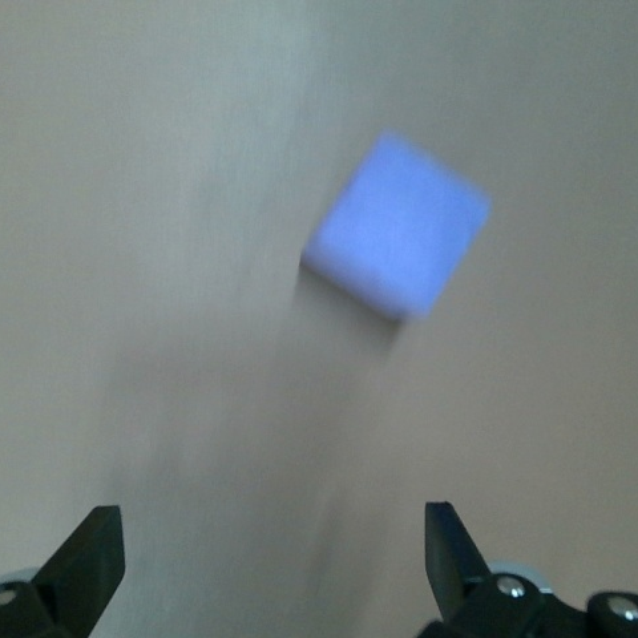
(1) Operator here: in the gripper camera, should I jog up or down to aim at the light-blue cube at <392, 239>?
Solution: Up
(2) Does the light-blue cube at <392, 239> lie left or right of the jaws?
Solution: Right
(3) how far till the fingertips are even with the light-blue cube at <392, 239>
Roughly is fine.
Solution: 7 centimeters
